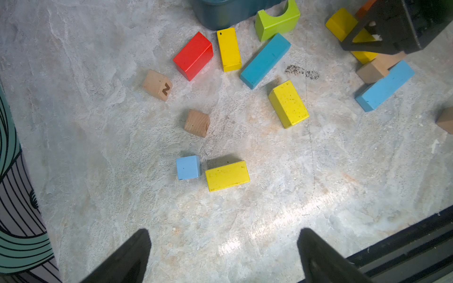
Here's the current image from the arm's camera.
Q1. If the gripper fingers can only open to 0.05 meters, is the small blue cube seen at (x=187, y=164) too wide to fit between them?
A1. no

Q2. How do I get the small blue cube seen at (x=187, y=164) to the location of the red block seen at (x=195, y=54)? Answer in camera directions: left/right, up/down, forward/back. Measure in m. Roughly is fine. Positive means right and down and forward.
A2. [0.01, -0.15, 0.01]

